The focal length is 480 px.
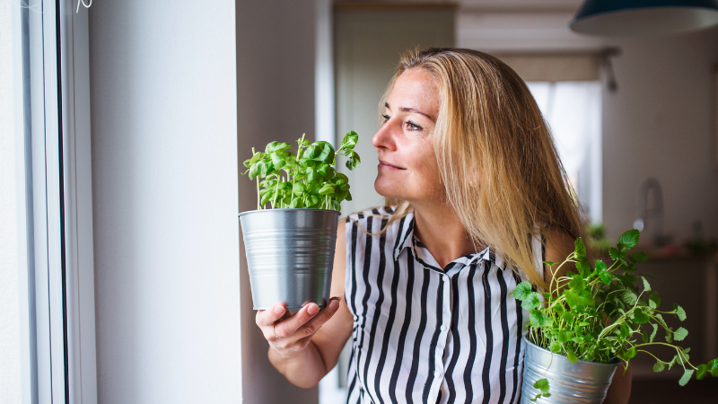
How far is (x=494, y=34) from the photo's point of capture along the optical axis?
4434 mm

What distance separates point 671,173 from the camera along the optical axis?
13.5ft

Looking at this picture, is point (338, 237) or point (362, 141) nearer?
point (338, 237)

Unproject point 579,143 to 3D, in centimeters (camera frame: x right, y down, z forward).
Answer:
(199, -53, 437)

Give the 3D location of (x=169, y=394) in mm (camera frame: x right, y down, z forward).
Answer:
(-310, 314, 791)

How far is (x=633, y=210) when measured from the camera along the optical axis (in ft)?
13.7

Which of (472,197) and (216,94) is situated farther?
(472,197)

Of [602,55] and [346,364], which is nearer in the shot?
[346,364]

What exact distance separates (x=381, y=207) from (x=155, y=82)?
694 millimetres

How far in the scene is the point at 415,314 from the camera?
3.33ft

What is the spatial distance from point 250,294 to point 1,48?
508mm

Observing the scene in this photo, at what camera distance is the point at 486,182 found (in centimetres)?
96

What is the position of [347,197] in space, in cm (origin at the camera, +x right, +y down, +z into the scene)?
(-2, -1, 69)

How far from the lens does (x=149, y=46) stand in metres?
0.77

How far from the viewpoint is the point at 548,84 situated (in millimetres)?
4418

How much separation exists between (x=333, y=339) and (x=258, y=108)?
55 cm

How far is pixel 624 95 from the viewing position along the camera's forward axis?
13.8 feet

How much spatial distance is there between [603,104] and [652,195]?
2.89 feet

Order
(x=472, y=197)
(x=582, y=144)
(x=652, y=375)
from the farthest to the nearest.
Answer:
(x=582, y=144) → (x=652, y=375) → (x=472, y=197)

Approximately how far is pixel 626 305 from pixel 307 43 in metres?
1.14

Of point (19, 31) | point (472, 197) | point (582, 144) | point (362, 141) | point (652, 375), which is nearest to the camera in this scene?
point (19, 31)

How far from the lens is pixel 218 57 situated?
29.9 inches

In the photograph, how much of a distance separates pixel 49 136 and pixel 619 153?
14.6 feet
